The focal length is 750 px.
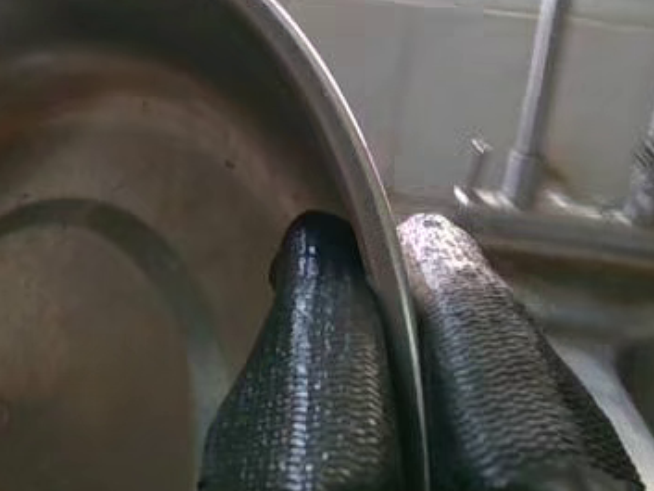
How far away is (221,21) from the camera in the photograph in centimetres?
11.0

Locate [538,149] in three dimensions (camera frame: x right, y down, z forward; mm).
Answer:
(136, -62, 478)

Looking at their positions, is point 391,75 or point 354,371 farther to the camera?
point 391,75

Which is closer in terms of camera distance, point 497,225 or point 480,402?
point 480,402

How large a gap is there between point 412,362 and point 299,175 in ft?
0.186

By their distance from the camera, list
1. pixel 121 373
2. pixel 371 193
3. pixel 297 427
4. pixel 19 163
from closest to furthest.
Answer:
1. pixel 297 427
2. pixel 371 193
3. pixel 121 373
4. pixel 19 163

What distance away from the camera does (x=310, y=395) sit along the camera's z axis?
0.208 feet

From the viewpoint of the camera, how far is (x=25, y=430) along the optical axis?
5.74 inches

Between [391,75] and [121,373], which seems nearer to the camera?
[121,373]

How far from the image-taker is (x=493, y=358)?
0.068m

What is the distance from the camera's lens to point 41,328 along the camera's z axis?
0.493 feet

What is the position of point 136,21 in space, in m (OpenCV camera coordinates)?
(-0.035, -0.041, 0.134)

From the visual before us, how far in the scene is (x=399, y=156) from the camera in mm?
594

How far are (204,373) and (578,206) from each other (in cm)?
41.4

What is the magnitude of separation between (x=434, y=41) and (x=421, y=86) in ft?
0.116

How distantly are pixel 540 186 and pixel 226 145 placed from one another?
38.5 centimetres

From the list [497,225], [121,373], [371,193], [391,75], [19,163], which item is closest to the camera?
[371,193]

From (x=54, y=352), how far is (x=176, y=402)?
32 millimetres

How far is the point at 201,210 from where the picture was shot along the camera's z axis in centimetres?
13.9

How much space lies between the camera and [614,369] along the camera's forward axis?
466mm

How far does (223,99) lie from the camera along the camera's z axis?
134 millimetres

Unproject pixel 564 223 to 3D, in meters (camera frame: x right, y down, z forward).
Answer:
(0.155, -0.015, 0.491)

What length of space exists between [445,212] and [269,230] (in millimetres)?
482
